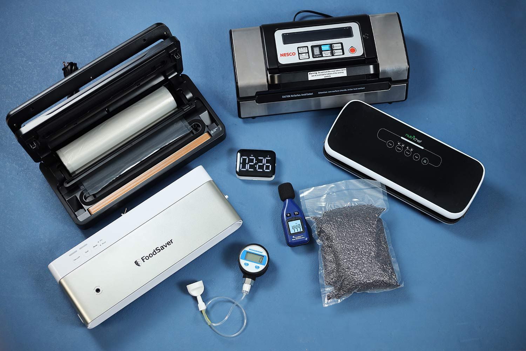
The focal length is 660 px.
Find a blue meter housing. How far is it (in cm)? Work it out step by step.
Position in the image: (292, 218)
Edges: (284, 182), (298, 245)
Size in pixels = √((298 - 284)² + (245 - 182)²) = 65 px
Physical size ≈ 14.7 cm
Distance from the camera = focal length · physical size / size in pixels = 660 · 14.7 / 65 = 149.3 cm
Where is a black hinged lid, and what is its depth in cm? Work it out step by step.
Position in the image: (94, 92)
Edges: (17, 137), (174, 37)
Size in pixels = √((174 - 17)² + (137 - 37)²) = 186 px
Physical size ≈ 39.1 cm
Distance from the camera = focal length · physical size / size in pixels = 660 · 39.1 / 186 = 138.7 cm
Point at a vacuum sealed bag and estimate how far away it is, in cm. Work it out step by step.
Position in the image: (351, 238)
Edges: (338, 181), (363, 291)
Size in pixels = √((363 - 338)² + (291 - 181)²) = 113 px
Physical size ≈ 25.2 cm
Distance from the camera = focal length · physical size / size in pixels = 660 · 25.2 / 113 = 147.2 cm
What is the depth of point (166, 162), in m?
1.521
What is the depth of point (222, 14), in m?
1.690
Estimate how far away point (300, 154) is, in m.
1.592
